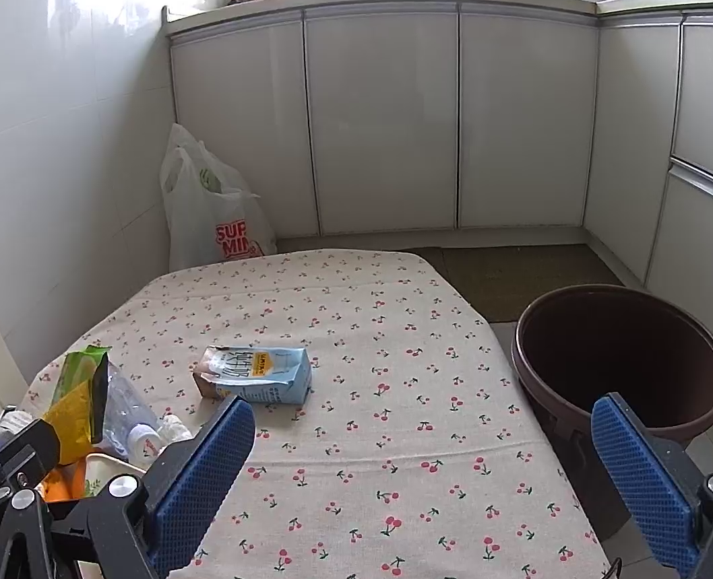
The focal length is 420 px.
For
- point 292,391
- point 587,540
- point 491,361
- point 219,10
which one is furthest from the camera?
point 219,10

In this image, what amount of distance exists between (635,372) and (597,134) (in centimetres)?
80.9

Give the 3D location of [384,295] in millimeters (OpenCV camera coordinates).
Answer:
(38, 9, 568)

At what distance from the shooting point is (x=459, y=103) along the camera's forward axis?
100.5 centimetres

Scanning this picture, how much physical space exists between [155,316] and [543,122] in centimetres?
104.9

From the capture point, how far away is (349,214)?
3.922 feet

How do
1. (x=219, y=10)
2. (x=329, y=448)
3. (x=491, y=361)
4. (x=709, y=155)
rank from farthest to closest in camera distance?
(x=219, y=10) → (x=709, y=155) → (x=491, y=361) → (x=329, y=448)

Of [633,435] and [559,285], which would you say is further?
[559,285]

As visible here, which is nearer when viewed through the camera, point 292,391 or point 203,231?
point 292,391

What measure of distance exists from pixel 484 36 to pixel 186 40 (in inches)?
32.39

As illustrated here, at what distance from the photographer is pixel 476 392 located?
1.286 ft

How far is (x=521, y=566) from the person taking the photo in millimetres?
228

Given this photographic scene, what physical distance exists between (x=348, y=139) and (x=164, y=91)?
1.826 ft

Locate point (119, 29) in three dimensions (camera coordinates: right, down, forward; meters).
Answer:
(-0.598, -0.600, 0.729)

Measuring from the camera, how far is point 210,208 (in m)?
0.990

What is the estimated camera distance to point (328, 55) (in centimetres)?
96.7

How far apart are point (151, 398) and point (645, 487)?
1.561 feet

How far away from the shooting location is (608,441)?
87 mm

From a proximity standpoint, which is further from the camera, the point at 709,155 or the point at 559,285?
the point at 559,285

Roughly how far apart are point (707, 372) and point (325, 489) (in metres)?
0.431

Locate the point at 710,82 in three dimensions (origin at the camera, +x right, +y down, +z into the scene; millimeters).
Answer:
(620, -385, 474)

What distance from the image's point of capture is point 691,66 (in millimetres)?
516

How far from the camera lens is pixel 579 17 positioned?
833 mm
